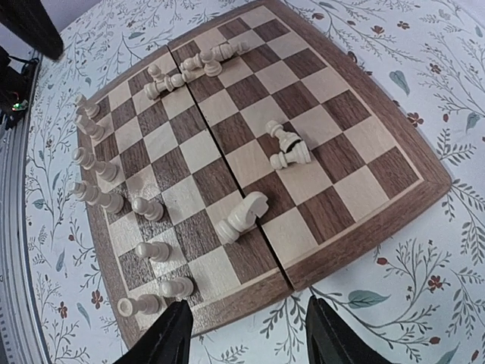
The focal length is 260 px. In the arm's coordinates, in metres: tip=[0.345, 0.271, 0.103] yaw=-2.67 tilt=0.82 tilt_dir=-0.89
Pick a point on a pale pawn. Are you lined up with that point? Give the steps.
Pale pawn: pixel (298, 155)
Spot straight below the gripper: (269, 296)
Offset right in the image ≈ 0.025 m
Offset up in the image ≈ 0.091 m
Image right, in the arm's axes = (cos(yaw), sin(yaw)) = (cos(-2.67), sin(-2.67)) = (-0.891, -0.454)
Image up, in the arm's axes = (-sin(yaw), cos(yaw)) = (0.454, -0.891)
Move = offset right · image right + offset up · image up = 0.025 · (-0.891, -0.454) + 0.091 · (0.454, -0.891) = (0.019, -0.092) m
Target = tip + move = (0.345, 0.271) + (0.019, -0.092) = (0.364, 0.179) m
Length of the move = √(0.019² + (-0.092)²) = 0.094 m
Lined up (within 0.02 m)? 0.094 ≥ 0.02, so no
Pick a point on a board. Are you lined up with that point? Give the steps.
Board: pixel (192, 149)
Spot straight below the gripper: (269, 296)
Offset right in the image ≈ -0.057 m
Offset up in the image ≈ 0.112 m
Image right, in the arm's axes = (cos(yaw), sin(yaw)) = (cos(-2.67), sin(-2.67)) = (-0.891, -0.454)
Image up, in the arm's axes = (-sin(yaw), cos(yaw)) = (0.454, -0.891)
Move = offset right · image right + offset up · image up = -0.057 · (-0.891, -0.454) + 0.112 · (0.454, -0.891) = (0.102, -0.074) m
Target = tip + move = (0.345, 0.271) + (0.102, -0.074) = (0.447, 0.197) m
Length of the move = √(0.102² + (-0.074)²) = 0.126 m
Lined up (within 0.02 m)? 0.126 ≥ 0.02, so no
